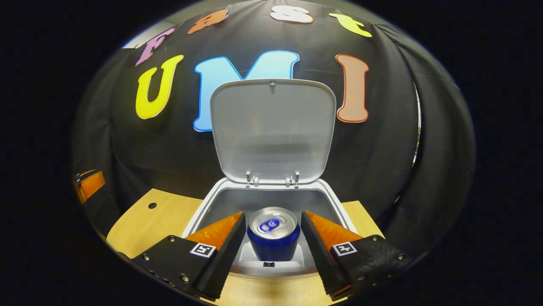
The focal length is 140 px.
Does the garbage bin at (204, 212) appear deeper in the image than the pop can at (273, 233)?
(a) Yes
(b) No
(a) Yes
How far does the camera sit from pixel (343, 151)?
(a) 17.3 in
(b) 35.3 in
(a) 17.3 in
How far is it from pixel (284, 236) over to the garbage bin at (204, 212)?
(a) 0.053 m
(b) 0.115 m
(b) 0.115 m
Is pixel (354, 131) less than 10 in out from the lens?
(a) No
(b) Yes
(a) No
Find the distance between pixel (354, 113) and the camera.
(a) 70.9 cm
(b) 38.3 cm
(b) 38.3 cm
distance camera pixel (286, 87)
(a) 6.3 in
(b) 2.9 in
(a) 6.3 in
